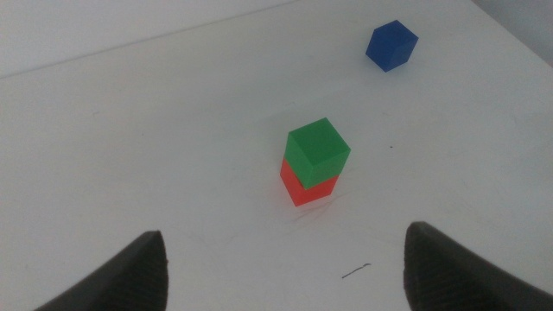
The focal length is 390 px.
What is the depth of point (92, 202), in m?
0.480
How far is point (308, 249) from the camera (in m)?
0.463
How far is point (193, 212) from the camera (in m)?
0.480
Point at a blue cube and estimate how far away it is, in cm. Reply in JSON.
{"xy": [392, 42], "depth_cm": 59.8}
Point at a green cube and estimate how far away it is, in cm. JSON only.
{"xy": [317, 149], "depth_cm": 40.6}
